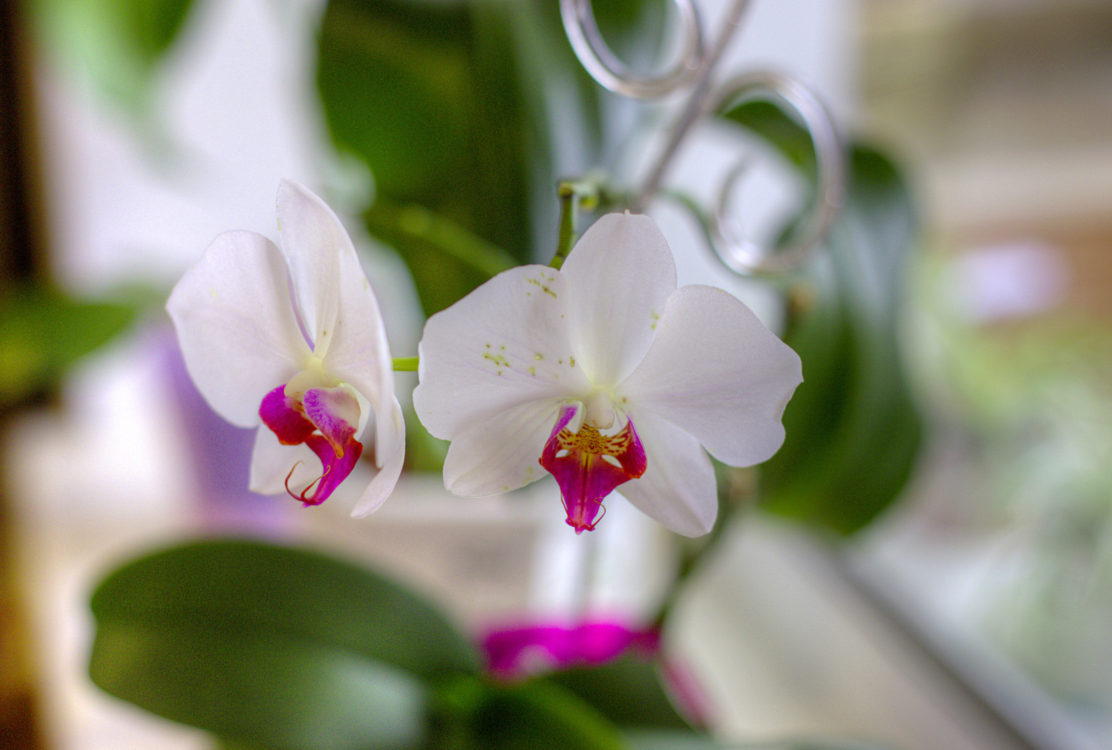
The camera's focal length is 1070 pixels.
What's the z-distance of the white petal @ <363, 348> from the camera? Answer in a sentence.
The depth is 22.4 cm.

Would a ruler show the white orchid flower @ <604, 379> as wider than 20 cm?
No.

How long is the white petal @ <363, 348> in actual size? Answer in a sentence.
That's around 4.1 cm.

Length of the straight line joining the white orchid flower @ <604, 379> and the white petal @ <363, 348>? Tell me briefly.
5.2 cm

